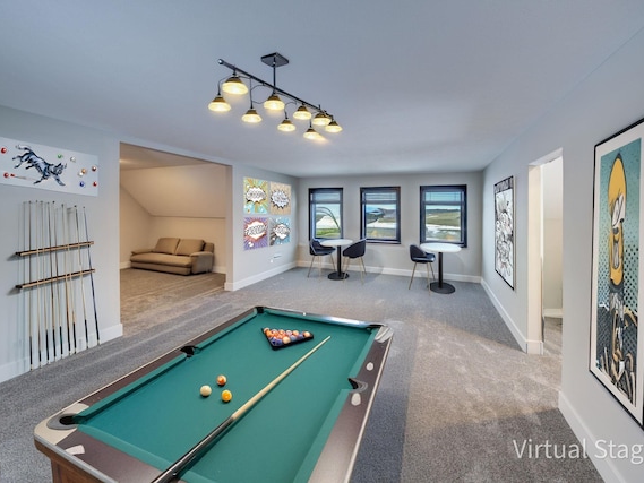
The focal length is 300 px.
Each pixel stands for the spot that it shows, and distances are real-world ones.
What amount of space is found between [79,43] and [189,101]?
2.73 ft

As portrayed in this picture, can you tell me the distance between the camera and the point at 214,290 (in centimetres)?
561

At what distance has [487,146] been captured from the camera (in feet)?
12.4

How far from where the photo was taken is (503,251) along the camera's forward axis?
3875mm

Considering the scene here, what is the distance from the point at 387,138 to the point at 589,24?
87.2 inches

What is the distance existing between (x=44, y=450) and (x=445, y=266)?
21.1ft

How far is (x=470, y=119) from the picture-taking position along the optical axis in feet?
8.90

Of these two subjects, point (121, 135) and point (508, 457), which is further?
point (121, 135)

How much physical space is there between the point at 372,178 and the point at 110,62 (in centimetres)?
559

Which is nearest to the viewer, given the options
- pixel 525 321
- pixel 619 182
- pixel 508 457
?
pixel 619 182

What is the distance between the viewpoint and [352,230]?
7171 millimetres

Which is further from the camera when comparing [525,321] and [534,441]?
[525,321]

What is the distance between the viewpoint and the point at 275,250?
6.85 metres

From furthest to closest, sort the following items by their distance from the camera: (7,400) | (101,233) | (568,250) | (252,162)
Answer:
(252,162) > (101,233) > (7,400) > (568,250)

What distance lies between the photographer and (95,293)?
3.47m

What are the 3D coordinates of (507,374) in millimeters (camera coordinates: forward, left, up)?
(2586, -1685, -1208)

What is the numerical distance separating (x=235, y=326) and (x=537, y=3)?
2.48 m

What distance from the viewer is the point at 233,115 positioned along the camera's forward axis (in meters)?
2.78

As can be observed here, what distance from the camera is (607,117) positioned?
1589mm

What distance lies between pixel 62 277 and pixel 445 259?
6.20 meters

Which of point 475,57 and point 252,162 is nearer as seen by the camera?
point 475,57

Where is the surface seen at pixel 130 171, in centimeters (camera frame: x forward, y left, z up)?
(682, 421, 156)

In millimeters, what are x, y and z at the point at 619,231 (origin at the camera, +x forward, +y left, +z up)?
(1460, -1559, 53)
